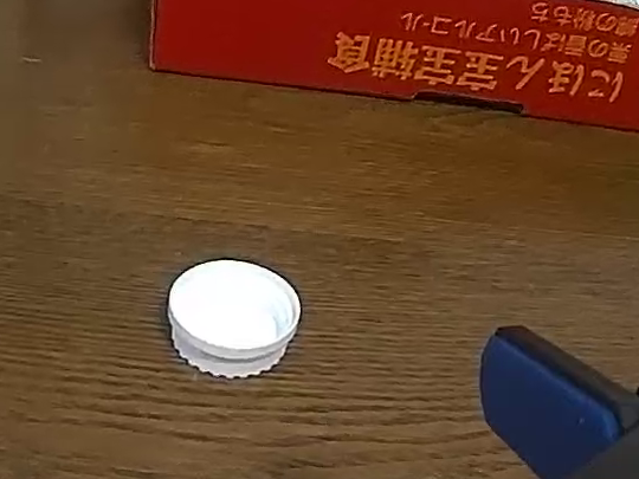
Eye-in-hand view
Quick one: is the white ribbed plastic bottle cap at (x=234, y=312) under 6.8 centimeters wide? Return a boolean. True
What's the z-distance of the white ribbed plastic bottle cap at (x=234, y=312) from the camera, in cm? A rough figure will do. ~26 centimeters.
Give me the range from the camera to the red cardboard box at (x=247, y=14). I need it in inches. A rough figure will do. ~16 inches.
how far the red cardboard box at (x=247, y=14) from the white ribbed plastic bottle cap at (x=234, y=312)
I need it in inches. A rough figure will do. ~7 inches.
